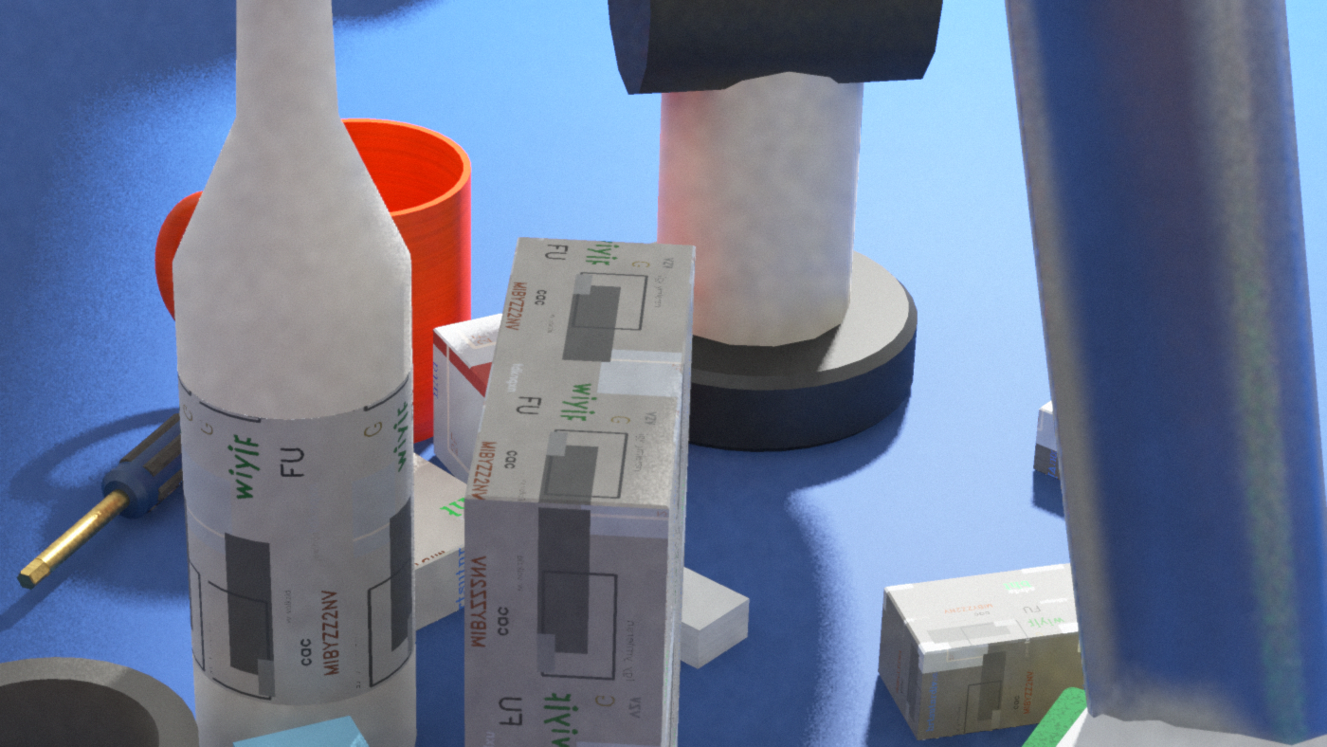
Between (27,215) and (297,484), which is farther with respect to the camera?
(27,215)

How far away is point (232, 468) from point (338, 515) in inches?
1.47

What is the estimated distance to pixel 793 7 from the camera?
1.233 m

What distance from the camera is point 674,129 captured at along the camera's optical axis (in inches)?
50.95

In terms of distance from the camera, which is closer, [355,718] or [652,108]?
[355,718]

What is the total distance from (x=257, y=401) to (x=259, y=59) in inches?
4.31

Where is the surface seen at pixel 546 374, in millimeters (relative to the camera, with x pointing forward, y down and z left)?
(964, 0, 35)

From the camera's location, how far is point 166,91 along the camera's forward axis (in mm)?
1599

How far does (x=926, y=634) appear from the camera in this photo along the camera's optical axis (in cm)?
113.6

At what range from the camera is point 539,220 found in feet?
4.883

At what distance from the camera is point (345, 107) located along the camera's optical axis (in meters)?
1.588

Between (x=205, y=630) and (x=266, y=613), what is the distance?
31mm

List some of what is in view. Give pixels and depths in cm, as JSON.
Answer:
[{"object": "screwdriver", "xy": [120, 495], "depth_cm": 124.4}]

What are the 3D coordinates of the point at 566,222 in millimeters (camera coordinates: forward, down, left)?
(1488, -69, 44)

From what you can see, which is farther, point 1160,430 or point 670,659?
point 670,659

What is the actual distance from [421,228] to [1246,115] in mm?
517

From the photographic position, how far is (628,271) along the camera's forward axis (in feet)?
3.356

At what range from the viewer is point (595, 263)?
1.027m
